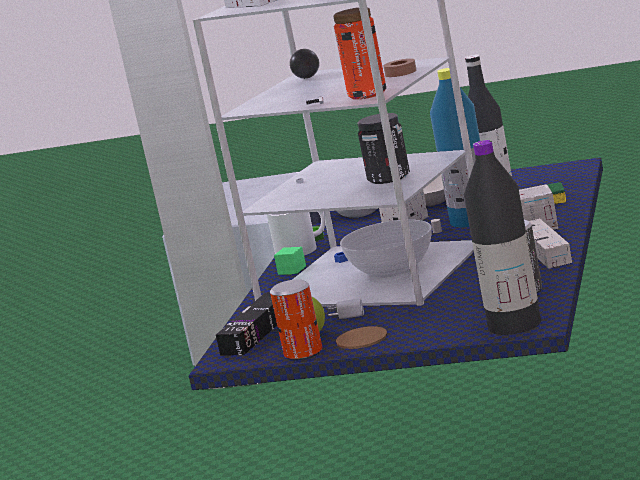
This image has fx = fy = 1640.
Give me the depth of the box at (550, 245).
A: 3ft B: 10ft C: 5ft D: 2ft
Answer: B
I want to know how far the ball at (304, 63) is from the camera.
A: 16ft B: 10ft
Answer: B
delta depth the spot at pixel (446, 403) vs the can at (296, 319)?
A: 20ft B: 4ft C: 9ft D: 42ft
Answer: B
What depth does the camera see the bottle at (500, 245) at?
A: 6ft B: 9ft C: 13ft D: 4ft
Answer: B
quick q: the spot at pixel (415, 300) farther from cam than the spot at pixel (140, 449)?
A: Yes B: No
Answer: B
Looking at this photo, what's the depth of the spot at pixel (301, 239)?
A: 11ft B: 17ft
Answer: A
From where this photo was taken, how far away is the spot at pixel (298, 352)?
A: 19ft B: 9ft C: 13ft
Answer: B
